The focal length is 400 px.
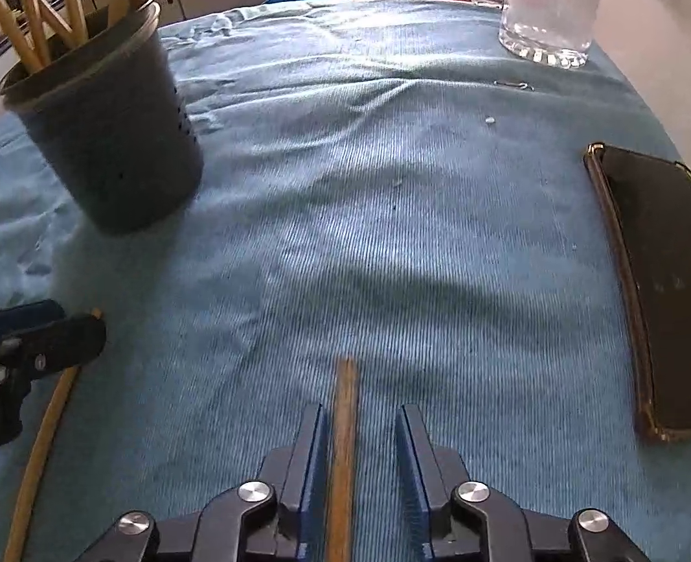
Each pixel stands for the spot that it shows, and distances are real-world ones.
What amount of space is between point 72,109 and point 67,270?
0.310 ft

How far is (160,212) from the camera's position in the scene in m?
0.185

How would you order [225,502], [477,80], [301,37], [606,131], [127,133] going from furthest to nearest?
1. [301,37]
2. [477,80]
3. [606,131]
4. [127,133]
5. [225,502]

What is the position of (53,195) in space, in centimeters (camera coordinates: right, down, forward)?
(-20.3, -6.4, 21.8)

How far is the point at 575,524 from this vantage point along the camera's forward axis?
60 millimetres

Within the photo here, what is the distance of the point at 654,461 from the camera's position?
4.07 inches

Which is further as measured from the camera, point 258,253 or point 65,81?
point 258,253

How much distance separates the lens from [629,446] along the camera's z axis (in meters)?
0.109

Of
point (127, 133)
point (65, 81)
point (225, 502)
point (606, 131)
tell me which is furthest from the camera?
point (606, 131)

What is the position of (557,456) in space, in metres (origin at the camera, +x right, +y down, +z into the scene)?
(0.073, 0.059, 0.112)

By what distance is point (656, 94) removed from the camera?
34.8 cm

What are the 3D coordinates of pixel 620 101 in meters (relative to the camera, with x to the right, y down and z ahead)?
(0.205, -0.141, 0.225)

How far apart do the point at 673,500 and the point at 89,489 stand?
0.227m

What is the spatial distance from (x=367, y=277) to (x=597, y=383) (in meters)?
0.100

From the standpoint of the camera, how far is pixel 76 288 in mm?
170

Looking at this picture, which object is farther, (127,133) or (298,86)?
(298,86)

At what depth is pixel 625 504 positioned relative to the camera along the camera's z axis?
0.098 meters

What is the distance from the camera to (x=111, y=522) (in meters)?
0.110

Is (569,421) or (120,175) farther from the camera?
(120,175)

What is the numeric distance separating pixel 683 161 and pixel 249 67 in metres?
0.324

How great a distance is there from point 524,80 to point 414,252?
18.0 cm

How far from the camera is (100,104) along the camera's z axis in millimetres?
126

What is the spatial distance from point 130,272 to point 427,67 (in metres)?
0.224
